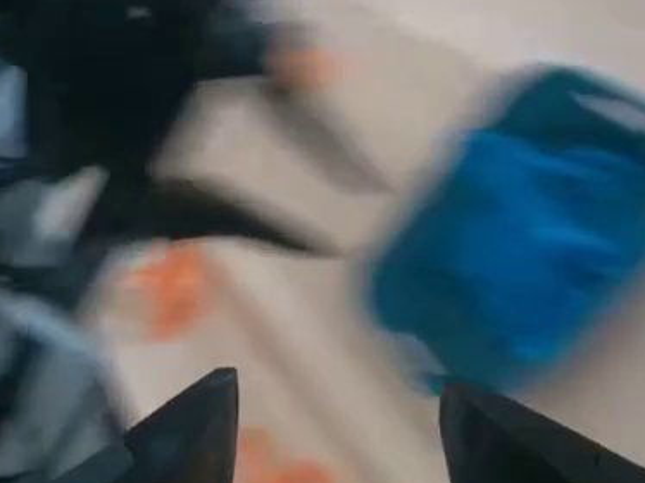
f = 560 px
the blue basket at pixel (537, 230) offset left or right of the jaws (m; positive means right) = 0.103
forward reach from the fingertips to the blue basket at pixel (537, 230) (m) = 0.156
